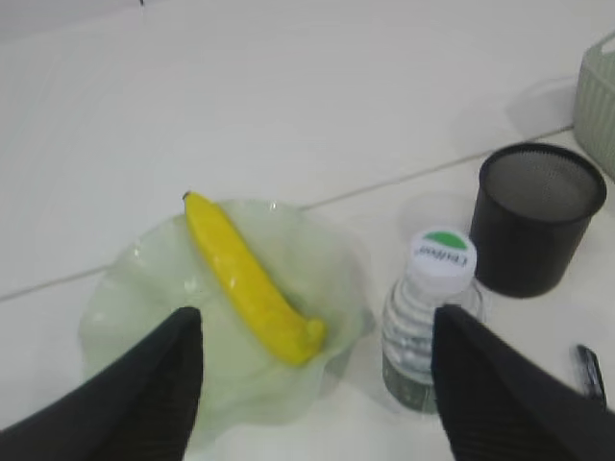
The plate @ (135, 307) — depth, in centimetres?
39.6

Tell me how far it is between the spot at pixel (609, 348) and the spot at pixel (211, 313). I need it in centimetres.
31.8

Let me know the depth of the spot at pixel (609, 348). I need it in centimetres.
36.1

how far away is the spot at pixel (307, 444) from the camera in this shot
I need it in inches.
13.4

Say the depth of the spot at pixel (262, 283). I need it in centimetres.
38.6

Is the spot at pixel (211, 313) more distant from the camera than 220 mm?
Yes

